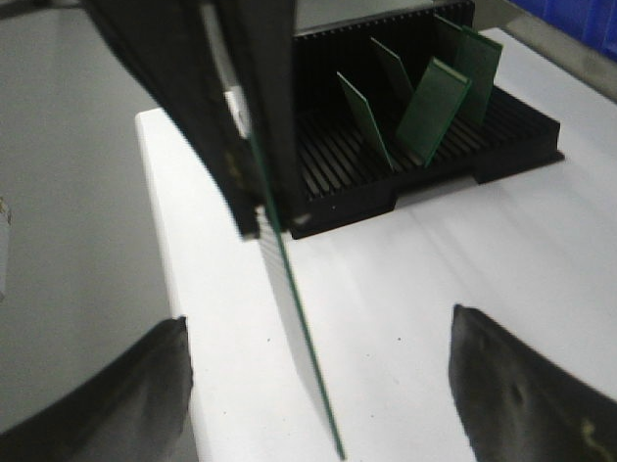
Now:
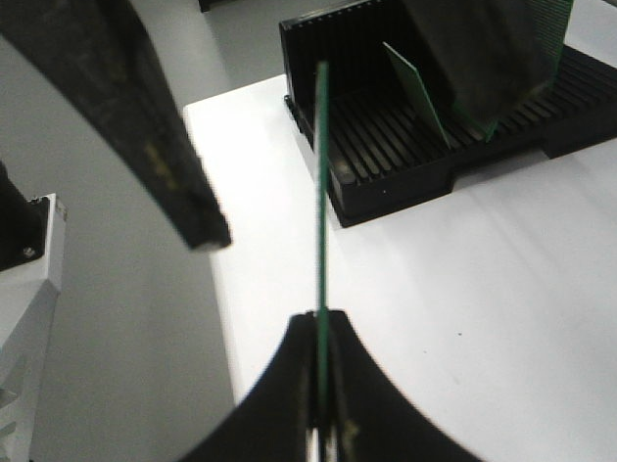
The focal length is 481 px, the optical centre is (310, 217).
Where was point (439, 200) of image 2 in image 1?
[382, 216]
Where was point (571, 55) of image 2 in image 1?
[500, 96]
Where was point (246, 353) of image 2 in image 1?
[198, 357]
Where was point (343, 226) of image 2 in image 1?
[294, 238]
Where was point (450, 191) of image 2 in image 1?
[392, 209]
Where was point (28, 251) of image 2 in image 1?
out of view
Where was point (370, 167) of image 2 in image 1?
[321, 184]
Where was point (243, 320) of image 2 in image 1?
[196, 325]
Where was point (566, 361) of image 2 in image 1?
hidden
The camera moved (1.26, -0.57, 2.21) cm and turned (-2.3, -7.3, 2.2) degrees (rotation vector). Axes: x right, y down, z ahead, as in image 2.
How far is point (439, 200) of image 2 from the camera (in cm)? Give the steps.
Same point in image 1: (382, 216)
Lens distortion: small
With the camera's turn undone = (382, 216) rotated by (2.3, 7.3, -2.2) degrees = (446, 192)
Shift in y = 192 - 200 = -8 px, too small to triangulate
Depth by eye ≈ 38.6 cm
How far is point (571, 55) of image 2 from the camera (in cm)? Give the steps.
Same point in image 1: (500, 96)
Lens distortion: small
With the camera's turn undone = (500, 96) rotated by (2.3, 7.3, -2.2) degrees = (572, 58)
Shift in y = 58 - 55 = 3 px, too small to triangulate
Depth by eye ≈ 43.3 cm
